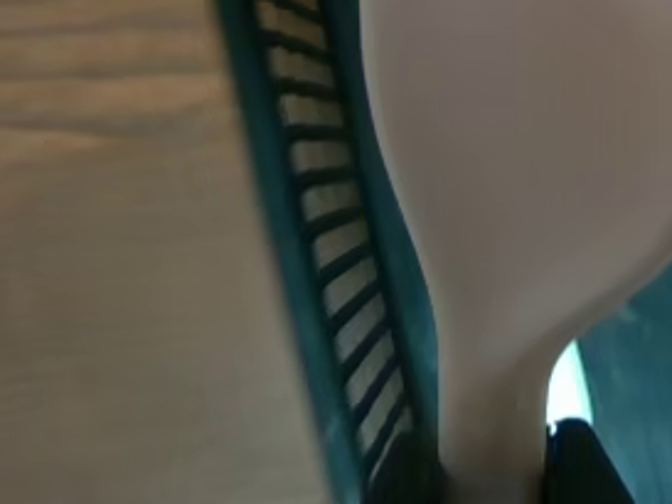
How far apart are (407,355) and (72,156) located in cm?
13.1

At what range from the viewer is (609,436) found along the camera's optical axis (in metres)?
0.27

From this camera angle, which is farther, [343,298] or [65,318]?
[65,318]

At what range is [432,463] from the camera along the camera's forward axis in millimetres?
83

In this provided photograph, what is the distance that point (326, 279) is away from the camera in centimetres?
20.7

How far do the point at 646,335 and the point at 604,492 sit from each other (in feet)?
0.68

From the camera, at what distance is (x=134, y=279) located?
295 millimetres

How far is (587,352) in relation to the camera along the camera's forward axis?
0.27 metres

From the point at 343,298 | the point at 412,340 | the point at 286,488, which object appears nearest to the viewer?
the point at 343,298

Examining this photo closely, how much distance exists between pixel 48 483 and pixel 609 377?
19.6cm

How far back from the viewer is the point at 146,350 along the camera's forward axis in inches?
11.71

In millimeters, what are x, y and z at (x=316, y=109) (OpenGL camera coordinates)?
(-5, 41, -232)

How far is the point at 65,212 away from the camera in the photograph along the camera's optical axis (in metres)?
0.30

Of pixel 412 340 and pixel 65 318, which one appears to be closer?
pixel 412 340

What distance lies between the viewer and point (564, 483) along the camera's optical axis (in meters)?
0.07

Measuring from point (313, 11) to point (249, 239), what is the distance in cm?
8.1

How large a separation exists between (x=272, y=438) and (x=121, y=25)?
14.9 centimetres

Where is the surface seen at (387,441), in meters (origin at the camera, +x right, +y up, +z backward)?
(0.016, -0.053, -0.231)

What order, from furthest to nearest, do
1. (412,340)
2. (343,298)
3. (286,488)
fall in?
(286,488), (412,340), (343,298)

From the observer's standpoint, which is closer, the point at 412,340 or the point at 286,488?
the point at 412,340

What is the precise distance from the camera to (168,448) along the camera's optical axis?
0.30m

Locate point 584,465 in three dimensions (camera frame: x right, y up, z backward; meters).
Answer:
(0.025, -0.021, -0.078)

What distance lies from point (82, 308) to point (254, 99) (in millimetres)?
135
